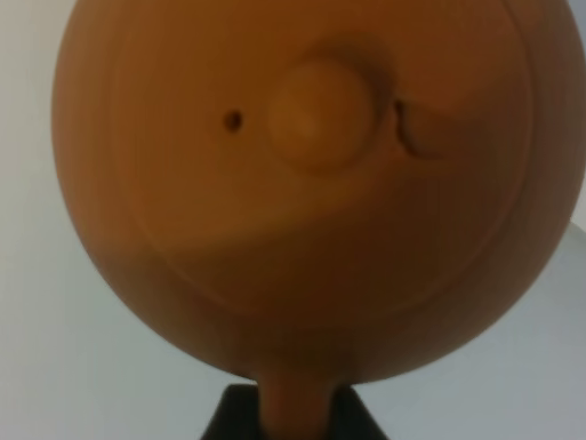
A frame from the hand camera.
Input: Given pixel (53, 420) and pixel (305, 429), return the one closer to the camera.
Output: Between pixel (305, 429) and pixel (53, 420), the nearer to the camera turns out to be pixel (305, 429).
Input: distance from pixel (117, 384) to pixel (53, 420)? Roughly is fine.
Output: The vector from pixel (117, 384) to pixel (53, 420) has a length of 32mm.
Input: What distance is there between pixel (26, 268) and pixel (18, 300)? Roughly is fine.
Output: The direct distance between pixel (26, 268) and pixel (18, 300) works out to 15mm.
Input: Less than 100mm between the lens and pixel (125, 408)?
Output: no
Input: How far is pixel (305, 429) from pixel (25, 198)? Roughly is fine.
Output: The real-world distance between pixel (305, 429) and pixel (25, 198) is approximately 251mm.
